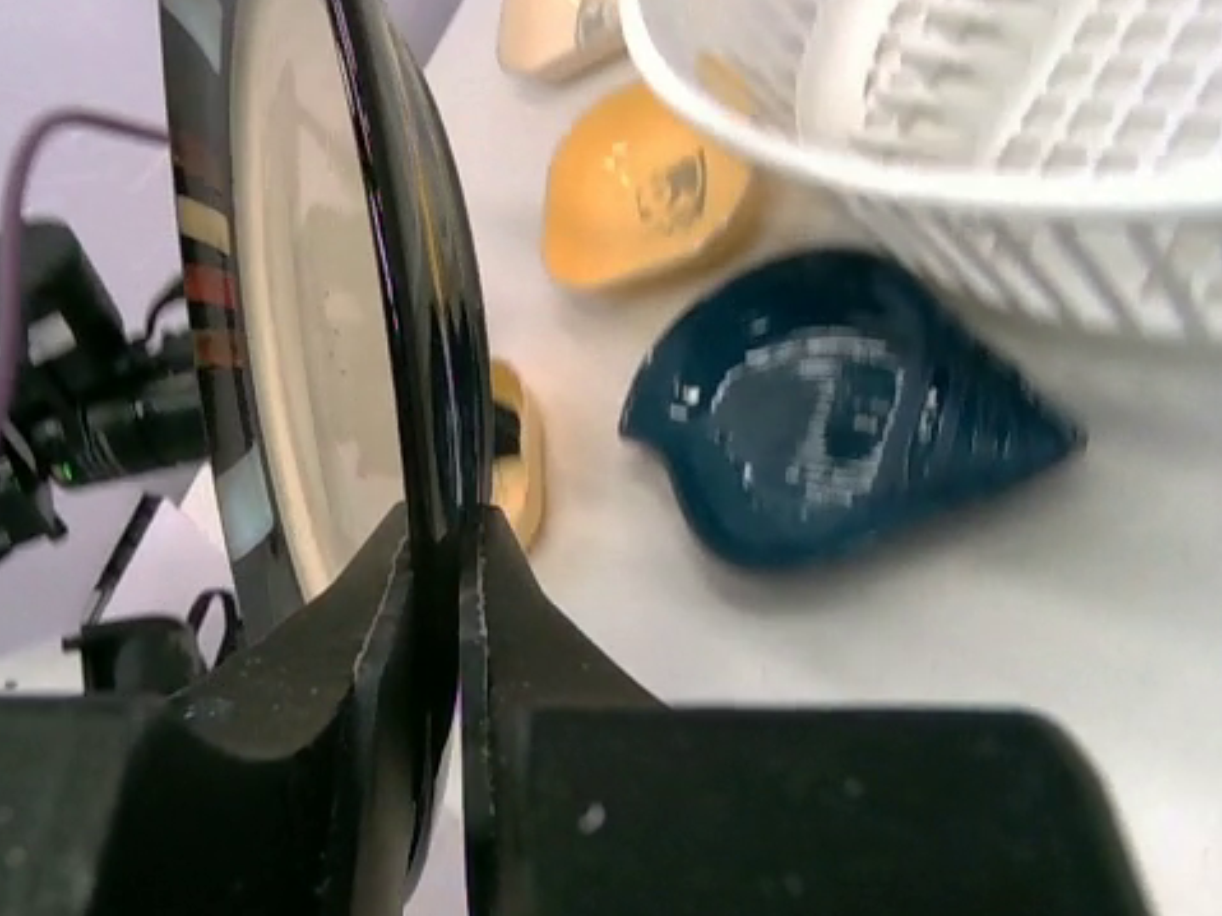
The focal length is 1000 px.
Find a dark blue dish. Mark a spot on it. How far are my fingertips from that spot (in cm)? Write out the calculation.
Where the fingertips would meet: pixel (448, 527), depth: about 14.9 cm
Dark blue dish: pixel (822, 412), depth: about 46.6 cm
Ahead = object depth - fingertip depth = 46.6 - 14.9 = 31.7 cm
Right of the fingertips: about 16.1 cm
Down from the fingertips: about -1.8 cm
Straight-line distance = sqrt(ahead^2 + right^2 + down^2) = sqrt(31.7^2 + 16.1^2 + (-1.8)^2) = 35.6 cm
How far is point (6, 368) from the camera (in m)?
0.38
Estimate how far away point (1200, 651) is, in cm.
34.5
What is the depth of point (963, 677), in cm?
39.4
